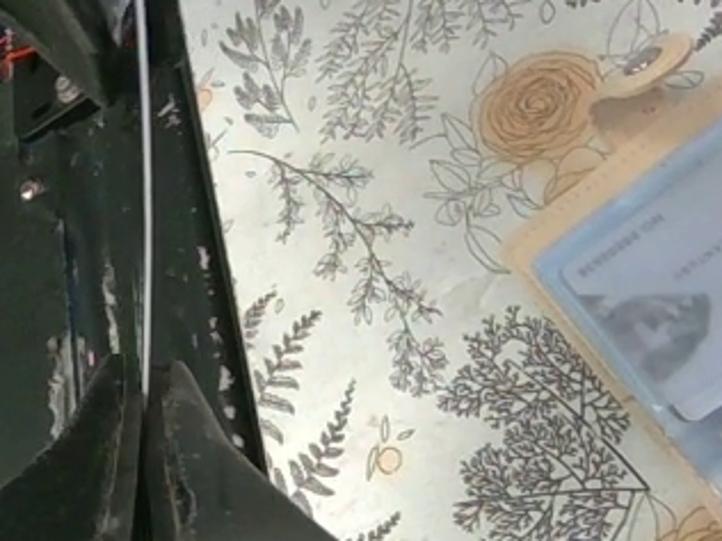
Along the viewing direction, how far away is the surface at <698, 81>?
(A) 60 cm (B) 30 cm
(B) 30 cm
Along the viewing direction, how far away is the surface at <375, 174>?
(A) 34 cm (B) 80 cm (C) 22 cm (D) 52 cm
(A) 34 cm
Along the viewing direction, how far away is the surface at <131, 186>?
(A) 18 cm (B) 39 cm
(B) 39 cm
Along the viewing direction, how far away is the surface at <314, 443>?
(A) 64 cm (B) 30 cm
(B) 30 cm
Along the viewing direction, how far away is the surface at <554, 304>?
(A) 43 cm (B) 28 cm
(B) 28 cm
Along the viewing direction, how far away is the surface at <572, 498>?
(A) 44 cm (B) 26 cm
(B) 26 cm
